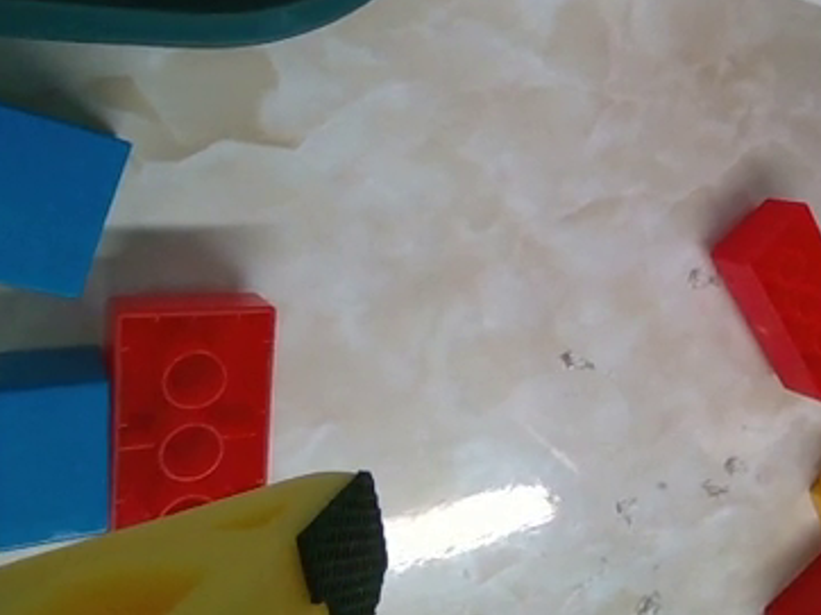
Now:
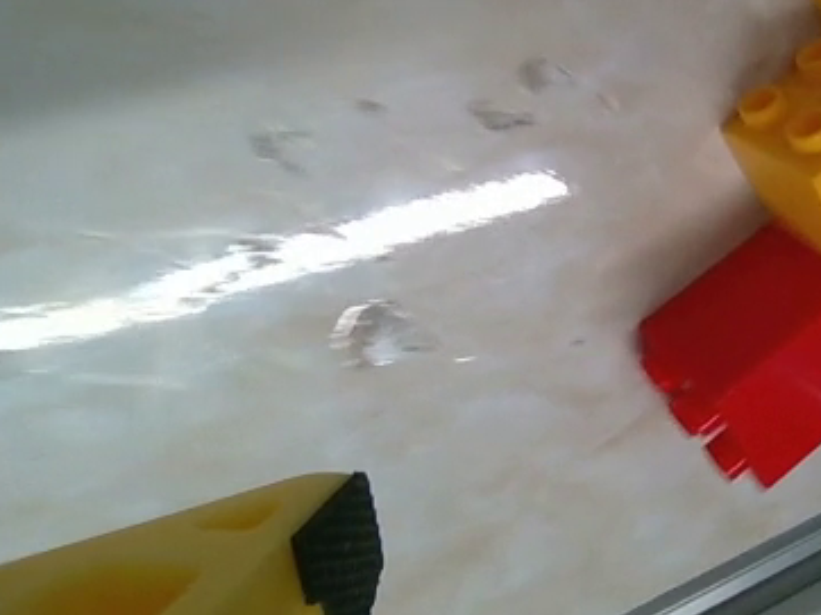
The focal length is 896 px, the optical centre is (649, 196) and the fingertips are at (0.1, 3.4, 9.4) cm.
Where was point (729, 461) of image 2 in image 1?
out of view
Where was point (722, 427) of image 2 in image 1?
out of view
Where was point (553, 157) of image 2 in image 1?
[733, 510]
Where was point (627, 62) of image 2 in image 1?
[769, 458]
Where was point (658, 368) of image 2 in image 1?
out of view
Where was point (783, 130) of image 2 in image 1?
out of view
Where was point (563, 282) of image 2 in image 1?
[730, 582]
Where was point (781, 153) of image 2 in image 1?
out of view
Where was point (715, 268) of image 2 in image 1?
[803, 573]
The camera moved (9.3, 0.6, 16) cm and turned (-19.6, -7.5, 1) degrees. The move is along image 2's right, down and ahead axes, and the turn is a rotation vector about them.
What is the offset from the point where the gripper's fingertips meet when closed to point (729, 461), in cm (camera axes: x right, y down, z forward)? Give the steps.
Match in image 1: out of view, so can't triangulate
Depth by eye ≈ 18.5 cm
Right of the camera = (x − centre x) × depth / focal length = (729 − 649) × 18.5 / 896 = 1.7 cm
Down from the camera = (y − centre y) × depth / focal length = (461 − 196) × 18.5 / 896 = 5.5 cm
Offset = (right, down, depth) − fingertips = (1.7, 5.5, 18.5) − (0.1, 3.4, 9.4) = (1.6, 2.1, 9.1) cm
Would closing now pinch that exact spot? no
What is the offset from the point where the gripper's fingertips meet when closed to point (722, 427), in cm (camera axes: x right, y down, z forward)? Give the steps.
Match in image 1: out of view, so can't triangulate
Depth by eye ≈ 17.6 cm
Right of the camera = (x − centre x) × depth / focal length = (722 − 649) × 17.6 / 896 = 1.4 cm
Down from the camera = (y − centre y) × depth / focal length = (427 − 196) × 17.6 / 896 = 4.5 cm
Offset = (right, down, depth) − fingertips = (1.4, 4.5, 17.6) − (0.1, 3.4, 9.4) = (1.3, 1.1, 8.2) cm
Would closing now pinch that exact spot? no
